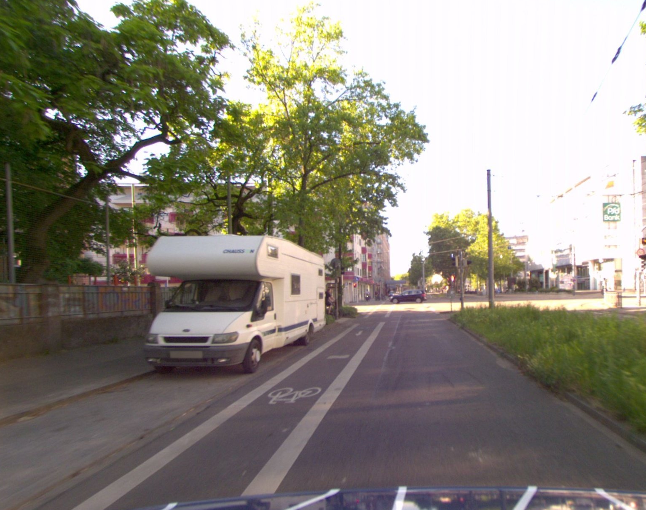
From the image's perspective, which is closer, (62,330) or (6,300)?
(6,300)

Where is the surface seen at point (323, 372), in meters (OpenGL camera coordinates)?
(0.08, -2.48, -8.03)

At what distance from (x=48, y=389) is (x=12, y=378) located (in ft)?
5.63

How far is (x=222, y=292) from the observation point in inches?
381

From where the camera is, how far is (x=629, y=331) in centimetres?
499

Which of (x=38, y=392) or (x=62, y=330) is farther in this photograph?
(x=62, y=330)

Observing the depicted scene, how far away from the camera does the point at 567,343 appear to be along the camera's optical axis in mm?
6245

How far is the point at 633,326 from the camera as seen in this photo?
5510mm

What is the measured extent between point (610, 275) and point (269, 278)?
3277 inches

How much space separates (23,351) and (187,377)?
14.2 ft

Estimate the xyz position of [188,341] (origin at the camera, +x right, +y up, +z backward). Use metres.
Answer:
(-2.30, -1.57, -7.40)

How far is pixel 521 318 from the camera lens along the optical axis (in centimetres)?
1094

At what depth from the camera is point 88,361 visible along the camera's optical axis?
10272 millimetres

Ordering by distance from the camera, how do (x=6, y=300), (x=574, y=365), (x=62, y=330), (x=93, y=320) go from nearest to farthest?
(x=574, y=365)
(x=6, y=300)
(x=62, y=330)
(x=93, y=320)

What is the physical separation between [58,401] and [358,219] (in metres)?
23.1

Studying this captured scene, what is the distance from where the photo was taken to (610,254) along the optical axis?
65.6 metres

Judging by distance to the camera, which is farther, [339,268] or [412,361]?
[339,268]

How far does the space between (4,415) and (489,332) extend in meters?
10.2

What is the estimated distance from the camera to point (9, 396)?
7196mm

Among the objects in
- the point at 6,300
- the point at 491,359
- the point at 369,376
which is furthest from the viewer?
the point at 6,300

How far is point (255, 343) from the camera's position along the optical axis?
832cm

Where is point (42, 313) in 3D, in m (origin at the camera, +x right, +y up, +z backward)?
(-6.47, -1.48, -10.72)

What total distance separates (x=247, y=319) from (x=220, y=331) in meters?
0.61
